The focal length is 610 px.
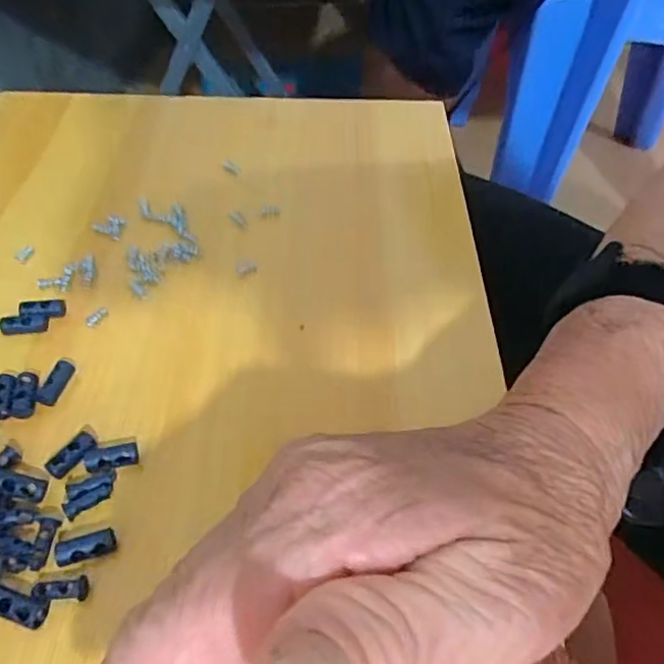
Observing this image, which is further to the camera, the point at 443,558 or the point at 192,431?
the point at 192,431

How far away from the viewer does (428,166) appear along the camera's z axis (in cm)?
35.8

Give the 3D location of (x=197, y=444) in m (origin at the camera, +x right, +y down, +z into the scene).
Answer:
(-0.051, 0.043, 0.232)

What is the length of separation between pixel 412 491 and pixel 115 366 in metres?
0.172

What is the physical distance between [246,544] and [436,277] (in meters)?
0.200

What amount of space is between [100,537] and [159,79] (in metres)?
0.893

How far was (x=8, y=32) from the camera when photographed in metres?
0.805

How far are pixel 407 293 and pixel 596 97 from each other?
2.105 ft

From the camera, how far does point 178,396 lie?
9.63 inches

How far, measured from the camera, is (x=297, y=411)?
0.244m

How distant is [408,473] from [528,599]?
0.106 ft

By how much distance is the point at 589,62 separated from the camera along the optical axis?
755 mm

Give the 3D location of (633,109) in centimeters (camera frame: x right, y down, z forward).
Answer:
(56.5, -41.6, 114.6)

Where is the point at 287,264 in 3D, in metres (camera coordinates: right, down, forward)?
(-0.022, -0.033, 0.301)

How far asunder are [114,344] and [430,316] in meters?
0.140

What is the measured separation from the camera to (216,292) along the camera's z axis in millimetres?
286

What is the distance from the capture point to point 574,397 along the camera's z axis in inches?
6.72

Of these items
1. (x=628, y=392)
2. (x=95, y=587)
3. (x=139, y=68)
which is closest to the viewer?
(x=628, y=392)

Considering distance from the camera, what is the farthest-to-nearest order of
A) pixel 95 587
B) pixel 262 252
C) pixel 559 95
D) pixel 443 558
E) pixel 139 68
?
pixel 139 68, pixel 559 95, pixel 262 252, pixel 95 587, pixel 443 558

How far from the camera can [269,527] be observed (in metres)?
0.121

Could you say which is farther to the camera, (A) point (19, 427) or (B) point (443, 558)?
(A) point (19, 427)

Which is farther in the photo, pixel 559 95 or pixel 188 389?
pixel 559 95

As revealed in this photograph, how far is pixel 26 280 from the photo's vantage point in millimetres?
287
